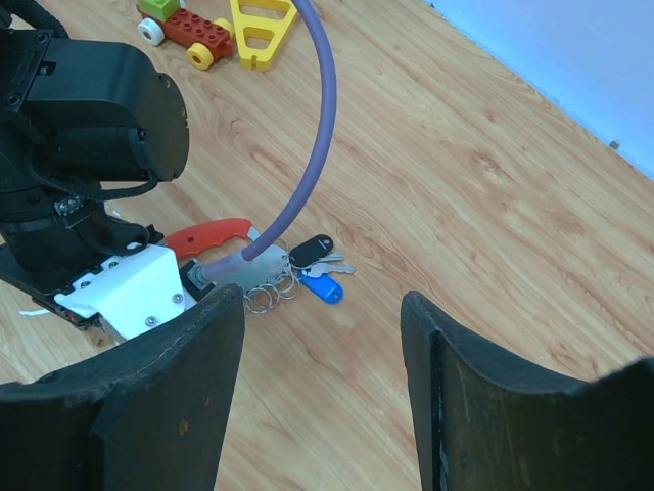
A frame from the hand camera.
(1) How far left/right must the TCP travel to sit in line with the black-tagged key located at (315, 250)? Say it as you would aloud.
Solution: Left by two centimetres
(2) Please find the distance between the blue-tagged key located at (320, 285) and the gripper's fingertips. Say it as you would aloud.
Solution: Twenty-seven centimetres
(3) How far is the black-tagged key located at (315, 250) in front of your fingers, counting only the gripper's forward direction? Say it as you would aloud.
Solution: Nineteen centimetres
